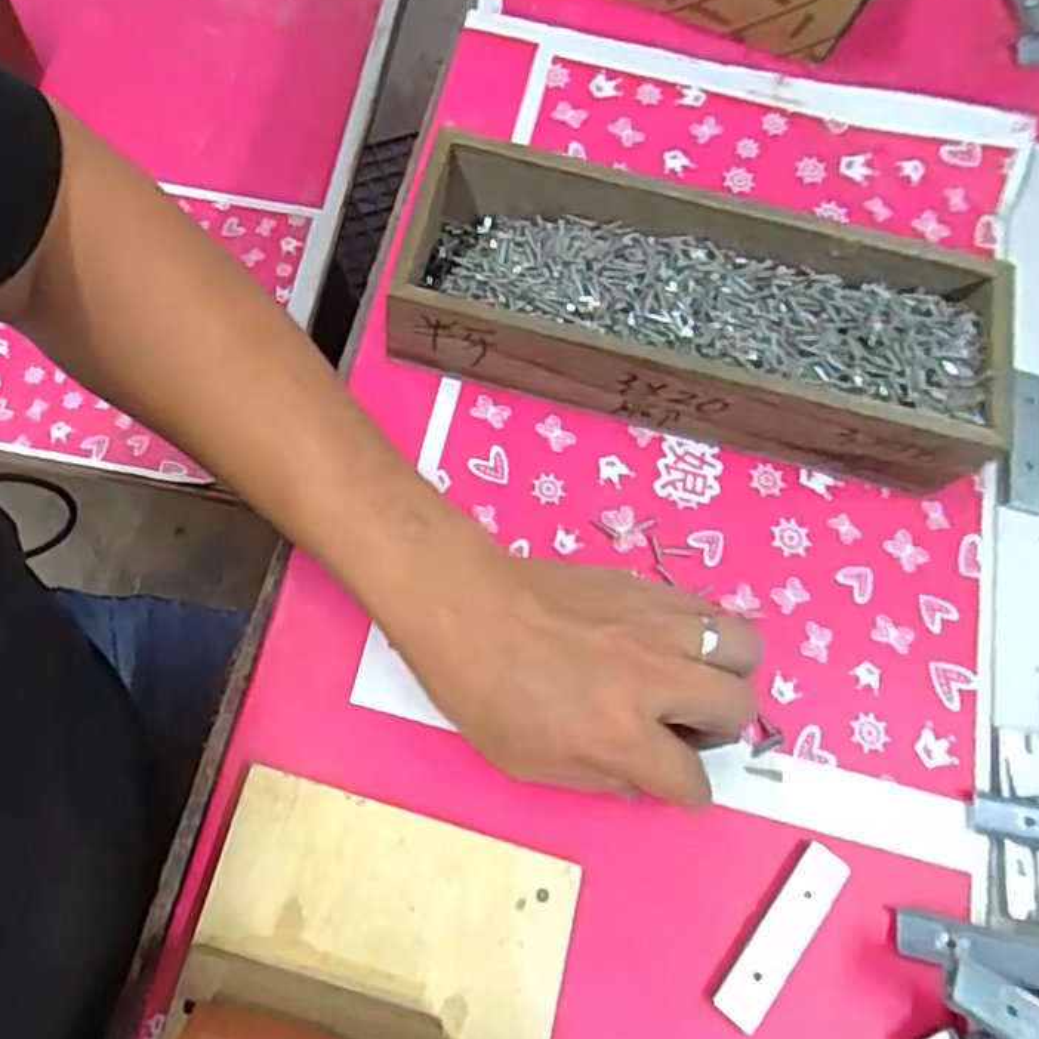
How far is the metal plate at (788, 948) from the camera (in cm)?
35.4
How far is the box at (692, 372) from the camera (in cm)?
42.1
